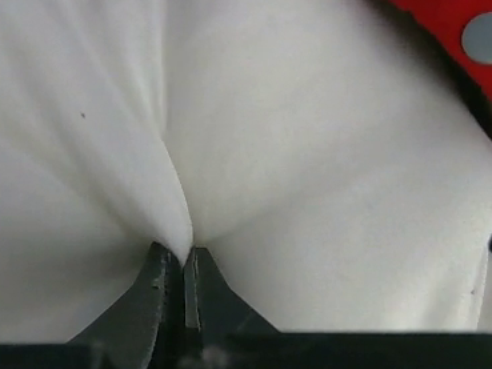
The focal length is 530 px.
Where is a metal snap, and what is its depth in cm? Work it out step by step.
Pixel: (491, 39)
Opposite edges: (491, 12), (491, 65)
Size in the image = 65 − 12 = 53 px
Physical size ≈ 1.4 cm
Depth = focal length × physical size / size in the image = 530 × 1.4 / 53 = 14.0 cm
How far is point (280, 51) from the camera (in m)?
0.15
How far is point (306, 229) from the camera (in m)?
0.14
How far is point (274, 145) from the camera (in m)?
0.15
